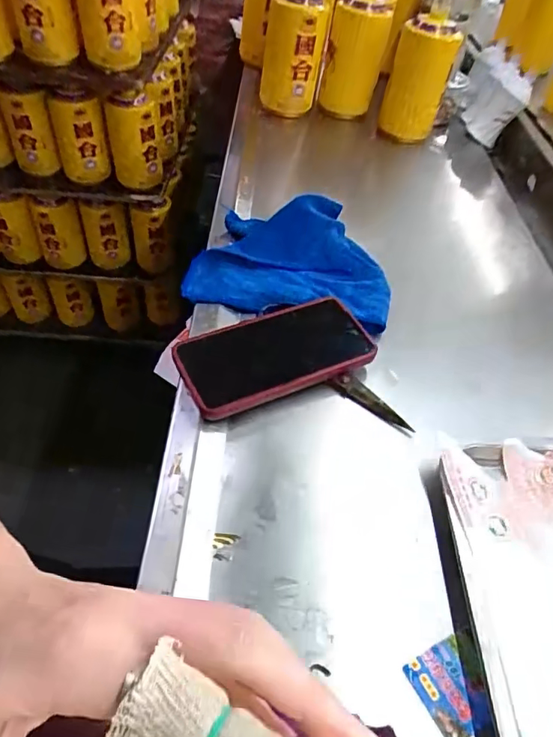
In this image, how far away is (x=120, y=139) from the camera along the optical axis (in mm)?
936

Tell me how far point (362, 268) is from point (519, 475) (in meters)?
0.261

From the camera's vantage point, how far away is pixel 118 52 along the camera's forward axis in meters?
0.810

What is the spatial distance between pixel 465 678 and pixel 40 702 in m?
0.248

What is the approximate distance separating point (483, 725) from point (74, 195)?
1.055m

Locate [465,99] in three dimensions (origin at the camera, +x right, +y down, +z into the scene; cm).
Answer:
(35.7, -50.9, 95.3)

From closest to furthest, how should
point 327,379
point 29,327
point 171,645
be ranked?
point 171,645 → point 327,379 → point 29,327

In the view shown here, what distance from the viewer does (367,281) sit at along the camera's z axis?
534 millimetres

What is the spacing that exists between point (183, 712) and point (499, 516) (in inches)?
11.36

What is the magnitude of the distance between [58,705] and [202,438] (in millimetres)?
245

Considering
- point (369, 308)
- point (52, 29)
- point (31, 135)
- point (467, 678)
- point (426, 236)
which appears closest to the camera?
point (467, 678)

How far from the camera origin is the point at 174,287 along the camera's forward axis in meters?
1.204

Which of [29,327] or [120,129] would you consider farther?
[29,327]

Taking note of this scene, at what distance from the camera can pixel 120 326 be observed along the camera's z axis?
1298 millimetres

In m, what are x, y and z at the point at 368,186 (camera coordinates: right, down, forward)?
(0.204, -0.403, 1.121)

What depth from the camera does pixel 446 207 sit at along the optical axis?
109.0cm

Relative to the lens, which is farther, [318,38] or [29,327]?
[29,327]

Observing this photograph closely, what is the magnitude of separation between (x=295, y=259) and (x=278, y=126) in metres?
0.474

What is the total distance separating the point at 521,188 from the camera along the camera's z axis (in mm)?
841

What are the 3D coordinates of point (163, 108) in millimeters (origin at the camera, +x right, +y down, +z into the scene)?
(-228, -525, 1020)

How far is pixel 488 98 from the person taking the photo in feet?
2.986

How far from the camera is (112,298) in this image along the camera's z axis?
48.48 inches

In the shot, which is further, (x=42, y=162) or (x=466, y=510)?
(x=42, y=162)
